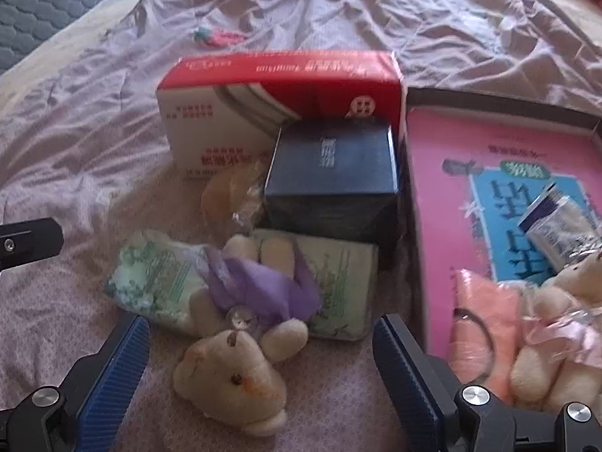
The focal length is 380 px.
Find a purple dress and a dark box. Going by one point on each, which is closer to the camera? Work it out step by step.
Purple dress: pixel (278, 297), depth ≈ 18.0 cm
Dark box: pixel (333, 173), depth ≈ 20.8 cm
Compare the depths: 18.0 < 20.8
Closer: purple dress
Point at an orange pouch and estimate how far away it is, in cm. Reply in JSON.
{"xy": [481, 321], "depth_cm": 15.6}
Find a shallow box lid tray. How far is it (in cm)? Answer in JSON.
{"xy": [591, 179], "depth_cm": 24.3}
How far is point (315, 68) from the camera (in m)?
0.25
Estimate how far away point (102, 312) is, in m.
0.23
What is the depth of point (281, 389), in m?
0.17
